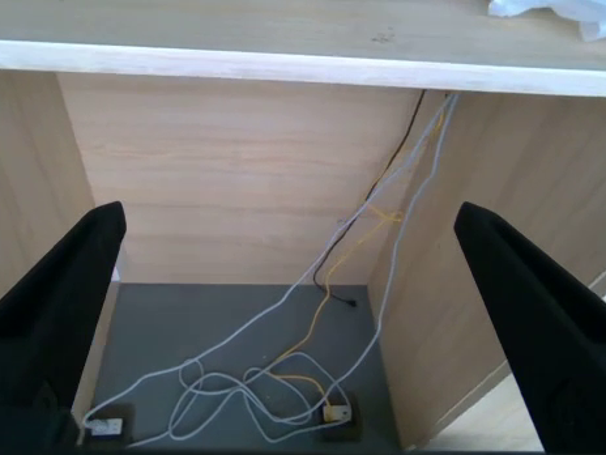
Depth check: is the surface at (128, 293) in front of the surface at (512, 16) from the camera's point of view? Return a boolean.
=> false
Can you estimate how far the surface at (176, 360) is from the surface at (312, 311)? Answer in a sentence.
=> Taking depth into account, the surface at (312, 311) and the surface at (176, 360) are 38.6 centimetres apart.
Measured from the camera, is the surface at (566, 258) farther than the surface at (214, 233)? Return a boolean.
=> false
